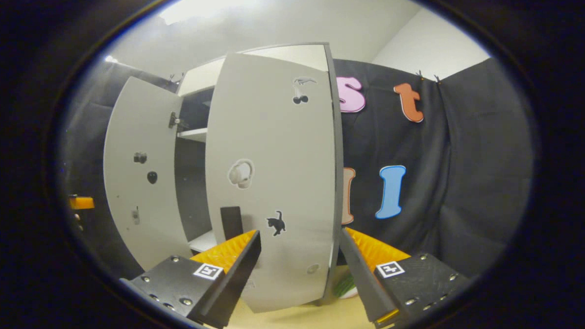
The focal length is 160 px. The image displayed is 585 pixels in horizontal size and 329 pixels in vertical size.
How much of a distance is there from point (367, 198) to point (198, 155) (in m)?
0.766

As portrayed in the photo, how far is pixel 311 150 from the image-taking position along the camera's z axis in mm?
312

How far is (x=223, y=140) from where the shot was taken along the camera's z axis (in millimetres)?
245

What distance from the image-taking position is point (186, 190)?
1.491 feet

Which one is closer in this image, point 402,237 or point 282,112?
point 282,112

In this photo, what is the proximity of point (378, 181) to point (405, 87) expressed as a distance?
63.5 cm

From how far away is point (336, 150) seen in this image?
0.329 metres

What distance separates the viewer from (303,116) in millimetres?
304

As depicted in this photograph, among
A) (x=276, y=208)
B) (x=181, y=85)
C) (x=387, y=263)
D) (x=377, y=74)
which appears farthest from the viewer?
(x=377, y=74)

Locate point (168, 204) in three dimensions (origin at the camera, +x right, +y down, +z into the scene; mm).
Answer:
(-376, 135, 349)

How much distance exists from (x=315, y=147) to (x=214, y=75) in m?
0.414

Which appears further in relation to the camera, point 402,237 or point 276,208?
point 402,237

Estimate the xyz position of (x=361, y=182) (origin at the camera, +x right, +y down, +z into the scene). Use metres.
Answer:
(0.317, 0.096, 0.669)

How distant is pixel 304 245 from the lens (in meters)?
0.310

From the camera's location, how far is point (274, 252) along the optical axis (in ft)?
0.935

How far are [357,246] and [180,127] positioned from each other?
56.2 cm

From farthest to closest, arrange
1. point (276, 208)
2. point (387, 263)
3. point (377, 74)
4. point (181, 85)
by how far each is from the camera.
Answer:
point (377, 74) → point (181, 85) → point (276, 208) → point (387, 263)

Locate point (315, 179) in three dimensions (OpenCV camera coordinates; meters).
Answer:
(0.048, 0.035, 0.317)

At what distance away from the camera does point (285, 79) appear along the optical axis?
286 millimetres

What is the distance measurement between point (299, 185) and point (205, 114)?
0.519 m

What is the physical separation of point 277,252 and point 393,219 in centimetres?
68.9

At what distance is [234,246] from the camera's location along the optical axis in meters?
0.109

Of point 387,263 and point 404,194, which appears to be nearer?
point 387,263
